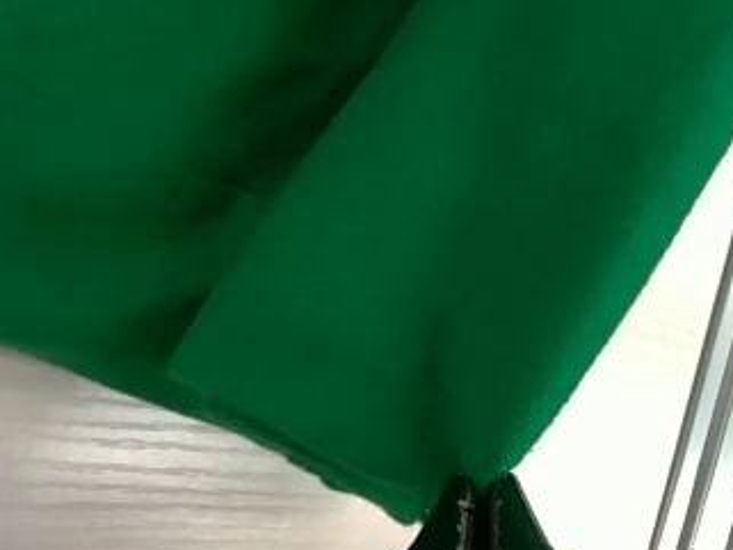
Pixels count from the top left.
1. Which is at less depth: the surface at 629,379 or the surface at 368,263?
the surface at 368,263
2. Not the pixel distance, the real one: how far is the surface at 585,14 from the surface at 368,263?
2.2 inches
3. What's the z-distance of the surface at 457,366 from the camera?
5.9 inches
